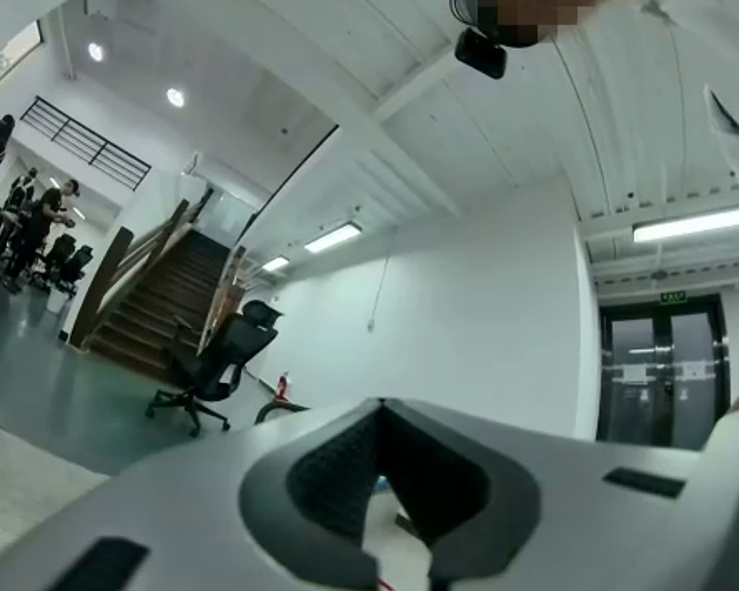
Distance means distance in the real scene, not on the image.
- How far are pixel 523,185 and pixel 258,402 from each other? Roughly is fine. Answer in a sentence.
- The estimated distance from pixel 258,402 to pixel 523,185 is 3.8 m.
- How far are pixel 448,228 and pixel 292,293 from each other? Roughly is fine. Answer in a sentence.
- The estimated distance from pixel 292,293 to pixel 448,228 is 3.4 m.
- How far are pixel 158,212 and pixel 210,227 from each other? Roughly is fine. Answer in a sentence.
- The estimated distance from pixel 210,227 to pixel 158,212 is 3.7 m.
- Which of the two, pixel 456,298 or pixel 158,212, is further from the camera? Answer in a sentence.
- In terms of distance to the camera, between pixel 456,298 and pixel 158,212 the larger belongs to pixel 158,212.
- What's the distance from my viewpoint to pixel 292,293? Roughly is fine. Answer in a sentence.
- The scene depth at pixel 292,293 is 4.8 m.
